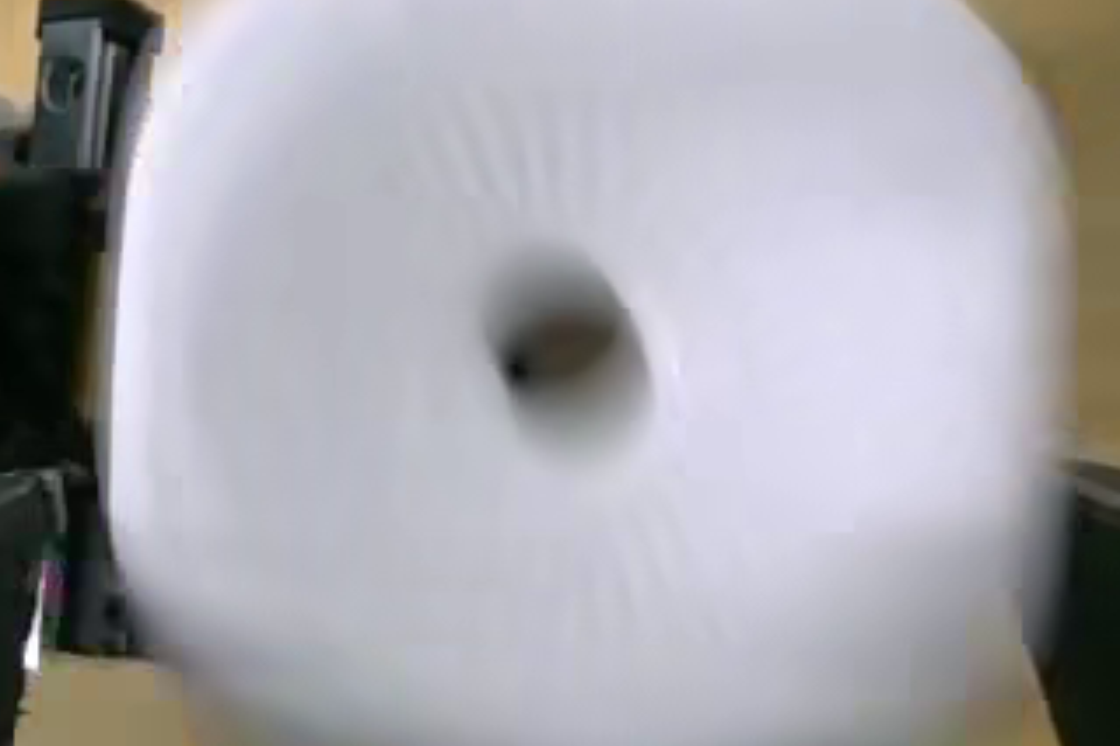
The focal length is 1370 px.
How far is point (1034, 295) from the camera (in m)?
0.080
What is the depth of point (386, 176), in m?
0.082
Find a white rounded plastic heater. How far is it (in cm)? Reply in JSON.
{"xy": [526, 327], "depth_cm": 8.5}
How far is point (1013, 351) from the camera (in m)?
0.079
